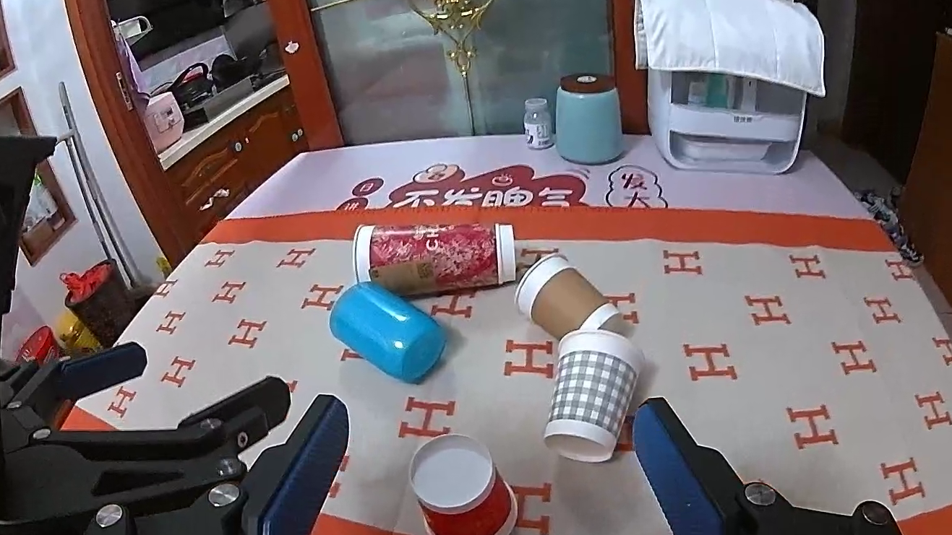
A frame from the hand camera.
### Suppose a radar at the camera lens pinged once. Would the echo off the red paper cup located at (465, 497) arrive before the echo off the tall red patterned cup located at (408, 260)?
Yes.

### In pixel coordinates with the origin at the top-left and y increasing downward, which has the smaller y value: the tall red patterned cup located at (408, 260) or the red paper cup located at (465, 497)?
The tall red patterned cup.

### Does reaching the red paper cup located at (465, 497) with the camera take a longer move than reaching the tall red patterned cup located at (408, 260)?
No.

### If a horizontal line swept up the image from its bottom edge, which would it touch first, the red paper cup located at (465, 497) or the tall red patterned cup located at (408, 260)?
The red paper cup.

